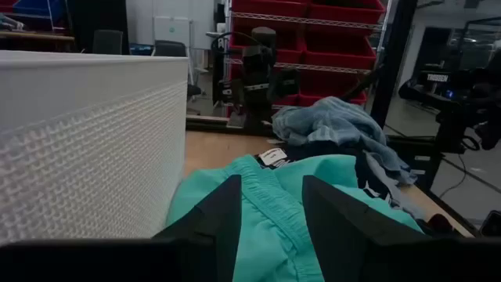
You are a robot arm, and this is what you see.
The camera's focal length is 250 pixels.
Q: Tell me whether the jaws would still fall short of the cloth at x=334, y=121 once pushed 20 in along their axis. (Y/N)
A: N
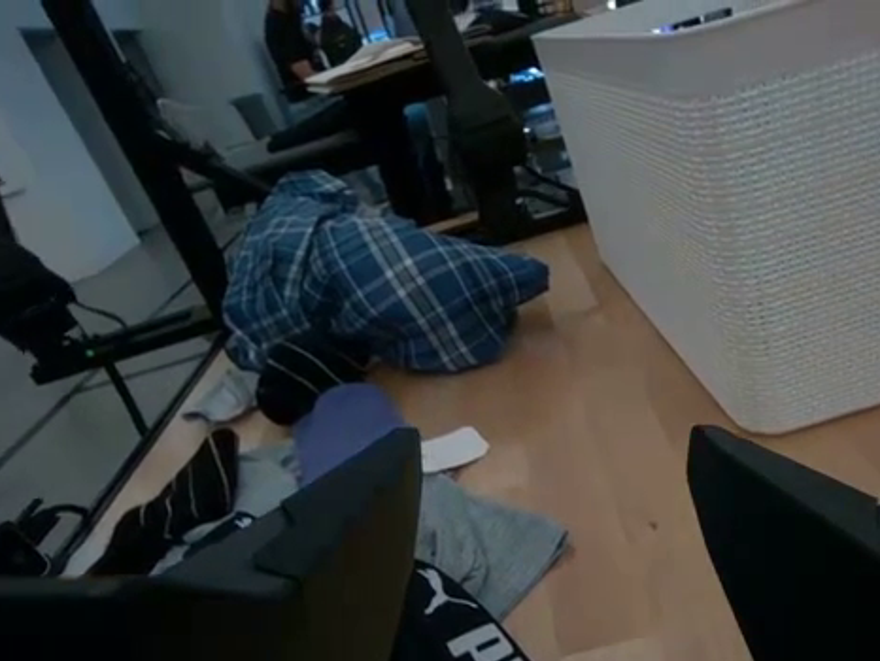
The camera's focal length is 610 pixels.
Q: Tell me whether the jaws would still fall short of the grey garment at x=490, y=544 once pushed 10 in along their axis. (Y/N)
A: N
